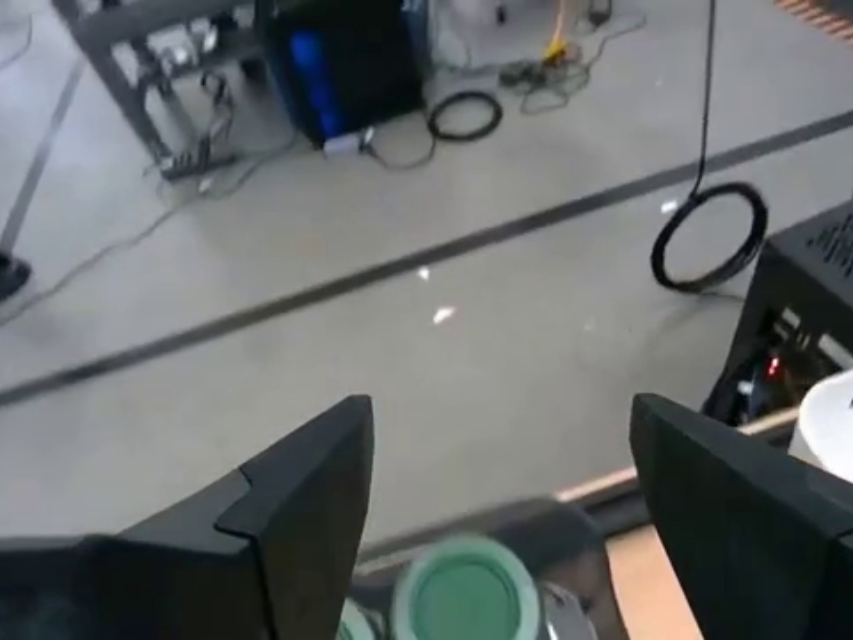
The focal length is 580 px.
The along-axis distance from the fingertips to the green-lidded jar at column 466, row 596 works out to 3.8cm.
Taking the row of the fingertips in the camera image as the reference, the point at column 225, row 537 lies below it.
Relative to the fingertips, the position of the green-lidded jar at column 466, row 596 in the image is lower.
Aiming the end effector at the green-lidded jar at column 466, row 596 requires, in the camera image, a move down.
